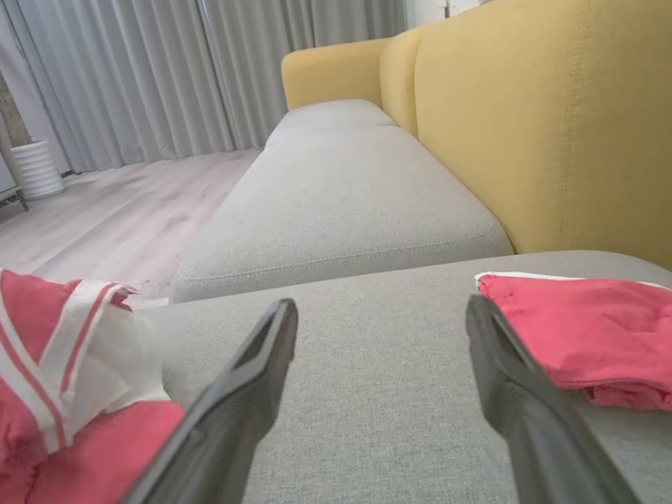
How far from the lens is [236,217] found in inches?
31.70

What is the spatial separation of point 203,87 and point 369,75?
1.612 metres

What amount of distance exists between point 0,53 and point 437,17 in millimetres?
3107

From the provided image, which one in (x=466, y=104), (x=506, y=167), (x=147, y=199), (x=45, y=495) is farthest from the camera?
(x=147, y=199)

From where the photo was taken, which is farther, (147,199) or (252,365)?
(147,199)

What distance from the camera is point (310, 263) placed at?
638 mm

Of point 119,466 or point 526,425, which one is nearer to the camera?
point 526,425

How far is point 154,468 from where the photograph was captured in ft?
0.214

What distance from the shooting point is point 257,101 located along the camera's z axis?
3621mm

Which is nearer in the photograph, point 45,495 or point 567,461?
point 567,461

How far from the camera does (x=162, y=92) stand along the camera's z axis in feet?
11.792

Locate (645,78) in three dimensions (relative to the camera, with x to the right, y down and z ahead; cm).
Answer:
(37.0, -20.9, 47.4)

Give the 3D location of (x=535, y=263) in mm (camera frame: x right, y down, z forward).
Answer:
(235, 13, 473)

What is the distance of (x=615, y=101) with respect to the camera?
19.15 inches

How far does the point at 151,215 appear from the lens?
2.275m

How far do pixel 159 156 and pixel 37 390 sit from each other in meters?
3.948

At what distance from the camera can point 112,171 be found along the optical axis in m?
3.695

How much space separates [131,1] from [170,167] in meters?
1.247

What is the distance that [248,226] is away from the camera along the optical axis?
0.739 metres

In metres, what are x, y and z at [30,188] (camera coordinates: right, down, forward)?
(-2.042, -0.419, 2.989)

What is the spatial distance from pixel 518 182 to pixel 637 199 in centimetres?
16.7

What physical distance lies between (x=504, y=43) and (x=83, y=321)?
2.266 ft

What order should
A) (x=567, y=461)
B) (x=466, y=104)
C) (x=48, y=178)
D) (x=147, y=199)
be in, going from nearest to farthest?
(x=567, y=461) < (x=466, y=104) < (x=147, y=199) < (x=48, y=178)
